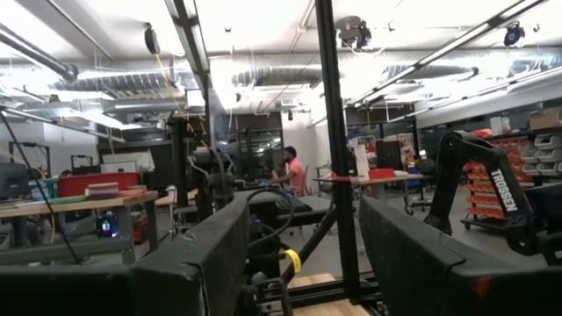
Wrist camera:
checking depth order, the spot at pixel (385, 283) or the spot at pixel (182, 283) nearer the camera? The spot at pixel (182, 283) is the nearer one.
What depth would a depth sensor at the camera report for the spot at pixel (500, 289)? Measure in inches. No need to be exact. Close to 2 in.
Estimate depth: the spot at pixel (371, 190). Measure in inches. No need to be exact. 144 in.
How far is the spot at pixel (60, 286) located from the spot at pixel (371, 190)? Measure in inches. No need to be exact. It comes to 150 in.
